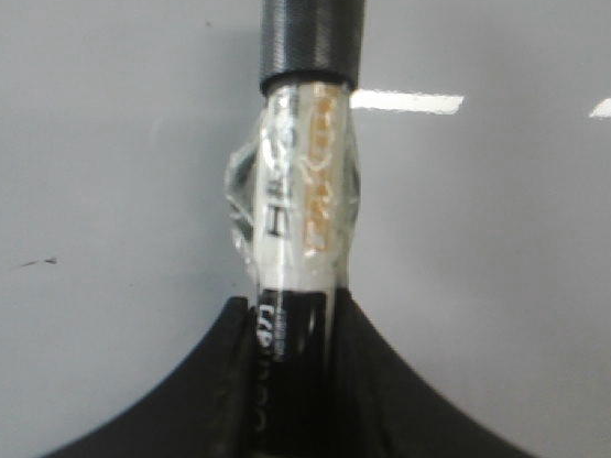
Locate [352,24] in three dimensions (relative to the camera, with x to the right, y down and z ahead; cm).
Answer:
(1.0, -4.3, 11.3)

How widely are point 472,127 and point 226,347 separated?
95 mm

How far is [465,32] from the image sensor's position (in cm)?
14.6

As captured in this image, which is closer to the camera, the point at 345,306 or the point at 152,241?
the point at 345,306

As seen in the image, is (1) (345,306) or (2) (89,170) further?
(2) (89,170)

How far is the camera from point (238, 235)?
0.12 meters

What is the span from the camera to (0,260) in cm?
14.5

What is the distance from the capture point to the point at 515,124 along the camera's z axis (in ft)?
0.49

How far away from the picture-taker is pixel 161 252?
0.485ft

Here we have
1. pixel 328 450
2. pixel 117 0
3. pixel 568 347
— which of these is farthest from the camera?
pixel 568 347

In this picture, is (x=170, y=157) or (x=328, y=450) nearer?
(x=328, y=450)

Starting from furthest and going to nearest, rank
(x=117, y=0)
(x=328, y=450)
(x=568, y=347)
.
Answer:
(x=568, y=347) > (x=117, y=0) > (x=328, y=450)

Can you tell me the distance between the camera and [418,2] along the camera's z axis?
14.4 centimetres

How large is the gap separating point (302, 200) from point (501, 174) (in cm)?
7.1

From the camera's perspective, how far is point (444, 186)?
0.497 feet

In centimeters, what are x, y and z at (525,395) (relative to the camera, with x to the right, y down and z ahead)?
(6.5, 4.9, 16.3)

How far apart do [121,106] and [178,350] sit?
6.9 cm

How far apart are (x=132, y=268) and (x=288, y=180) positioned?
0.06 meters

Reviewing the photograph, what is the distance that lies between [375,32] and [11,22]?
3.73 inches

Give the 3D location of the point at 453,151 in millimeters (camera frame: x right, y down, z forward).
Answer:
(41, -22, 150)

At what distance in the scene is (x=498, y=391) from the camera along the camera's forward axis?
16.2 cm

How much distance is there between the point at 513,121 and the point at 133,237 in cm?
10.9

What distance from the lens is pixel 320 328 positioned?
0.11m
